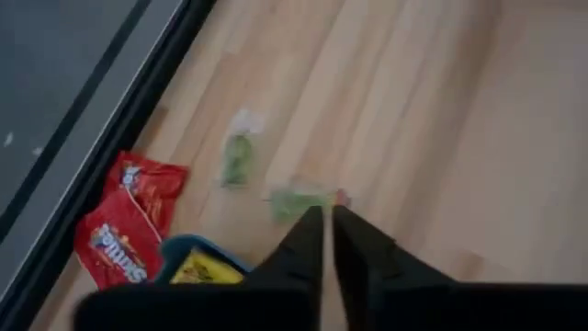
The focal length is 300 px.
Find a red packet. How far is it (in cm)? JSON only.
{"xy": [129, 221], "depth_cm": 25.0}
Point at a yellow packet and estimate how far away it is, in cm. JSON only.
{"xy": [207, 269], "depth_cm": 20.9}
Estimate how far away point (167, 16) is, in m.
0.33
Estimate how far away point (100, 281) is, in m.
0.25
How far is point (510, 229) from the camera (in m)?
0.23
